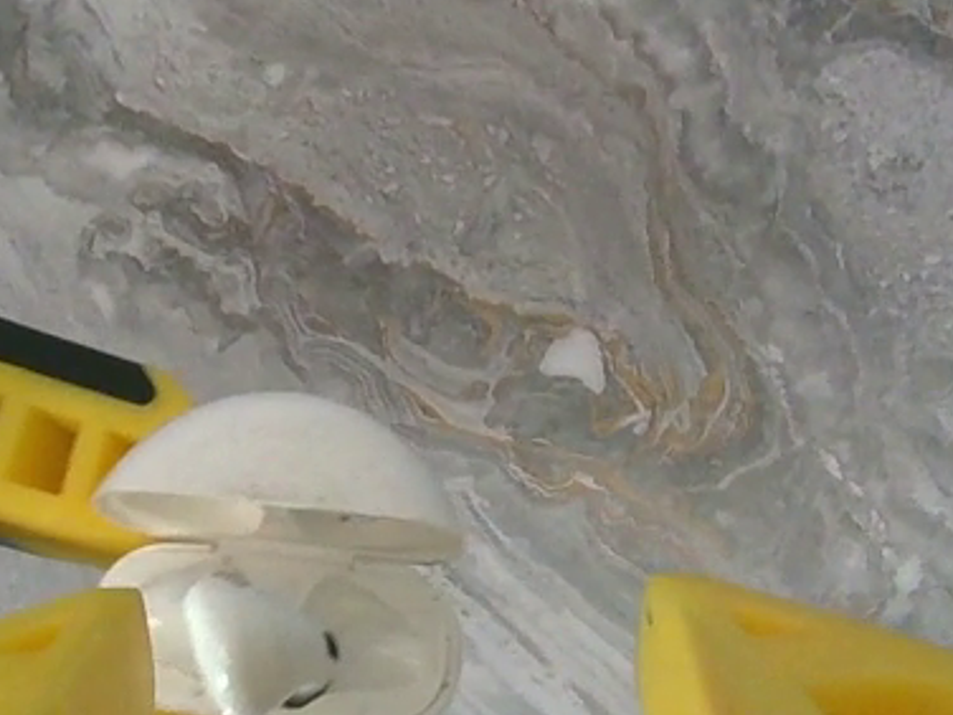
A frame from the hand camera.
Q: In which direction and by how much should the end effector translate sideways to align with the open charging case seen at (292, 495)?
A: 0.5 inches left
